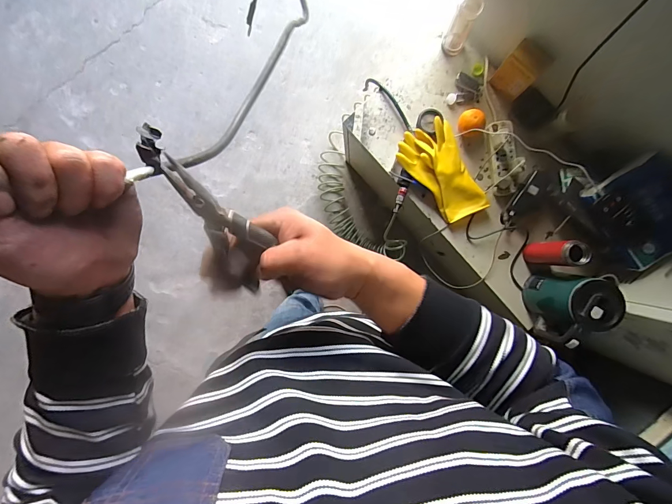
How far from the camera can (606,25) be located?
2.007 feet

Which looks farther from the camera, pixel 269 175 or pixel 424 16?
pixel 424 16

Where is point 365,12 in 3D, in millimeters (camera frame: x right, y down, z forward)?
(120, -957, 1358)

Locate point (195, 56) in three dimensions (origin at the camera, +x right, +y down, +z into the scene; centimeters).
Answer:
(-50.9, -71.4, 123.8)

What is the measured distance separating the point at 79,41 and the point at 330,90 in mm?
917

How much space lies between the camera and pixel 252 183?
4.112 feet

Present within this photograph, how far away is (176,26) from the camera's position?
122.9cm

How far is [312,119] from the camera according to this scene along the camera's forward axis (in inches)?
48.65

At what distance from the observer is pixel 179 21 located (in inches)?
48.31

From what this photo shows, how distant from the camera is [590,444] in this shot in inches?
9.48

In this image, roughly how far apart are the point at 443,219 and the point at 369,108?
1.164ft

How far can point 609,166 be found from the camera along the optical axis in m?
0.715

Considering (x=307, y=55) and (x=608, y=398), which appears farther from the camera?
(x=307, y=55)

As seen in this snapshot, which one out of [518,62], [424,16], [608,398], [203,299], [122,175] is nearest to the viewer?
[122,175]

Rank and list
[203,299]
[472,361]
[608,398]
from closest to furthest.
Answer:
1. [472,361]
2. [608,398]
3. [203,299]

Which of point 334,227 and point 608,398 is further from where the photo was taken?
point 334,227

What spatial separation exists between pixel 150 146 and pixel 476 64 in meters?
0.895

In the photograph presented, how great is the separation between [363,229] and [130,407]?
37.81 inches

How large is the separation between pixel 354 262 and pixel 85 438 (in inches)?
9.87

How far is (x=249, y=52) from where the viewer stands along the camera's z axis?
1.239m

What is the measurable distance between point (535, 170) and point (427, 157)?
245 mm

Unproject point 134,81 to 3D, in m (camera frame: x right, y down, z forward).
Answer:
(-0.729, -0.617, 1.229)

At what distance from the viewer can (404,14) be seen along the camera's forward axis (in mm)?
1412
